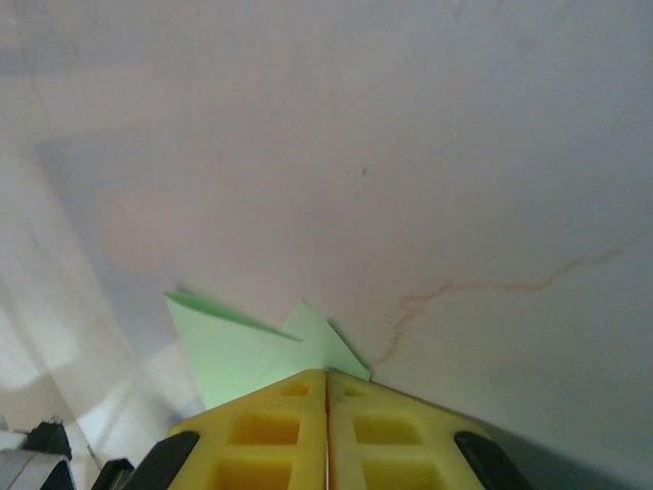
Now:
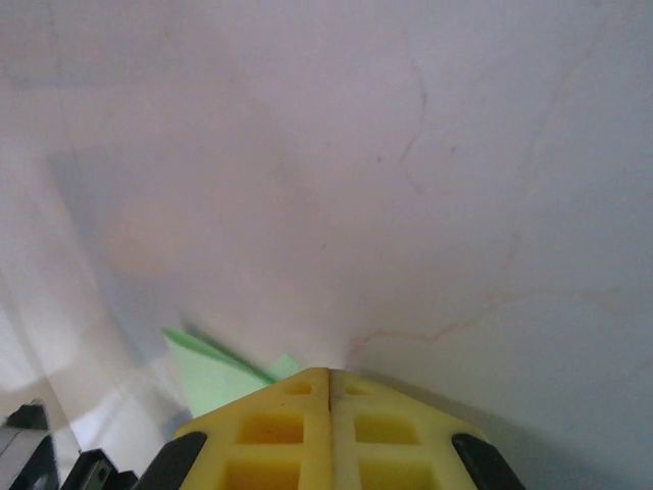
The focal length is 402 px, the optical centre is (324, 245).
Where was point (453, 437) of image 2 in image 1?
on the gripper
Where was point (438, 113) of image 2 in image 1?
out of view
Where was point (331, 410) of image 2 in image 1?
on the gripper
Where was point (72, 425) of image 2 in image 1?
[79, 420]
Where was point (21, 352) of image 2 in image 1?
[23, 349]
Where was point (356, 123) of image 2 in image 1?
out of view
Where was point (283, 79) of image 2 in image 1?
out of view
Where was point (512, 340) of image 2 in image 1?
out of view
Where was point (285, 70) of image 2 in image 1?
out of view
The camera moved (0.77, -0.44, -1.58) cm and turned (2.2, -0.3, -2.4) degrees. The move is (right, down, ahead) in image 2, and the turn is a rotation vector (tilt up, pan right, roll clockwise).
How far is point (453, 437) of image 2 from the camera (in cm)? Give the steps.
Same point in image 1: it moves with the camera, so can't triangulate
Depth ≈ 6.2 cm
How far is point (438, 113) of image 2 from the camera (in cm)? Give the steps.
Same point in image 1: out of view, so can't triangulate
Depth ≈ 6.1 cm
